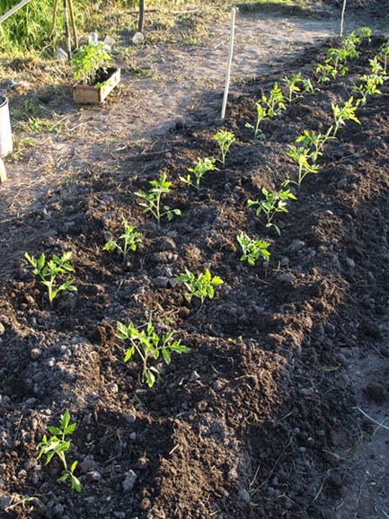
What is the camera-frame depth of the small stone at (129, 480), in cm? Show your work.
Edges: (132, 470), (125, 491)
Real size parallel to the image plane ≈ 10.5 cm
Size in pixels = √((132 - 125)² + (491 - 470)²) = 22 px
Focal length ≈ 530 px
Depth = focal length × real size / size in pixels = 530 × 10.5 / 22 = 253.0 cm
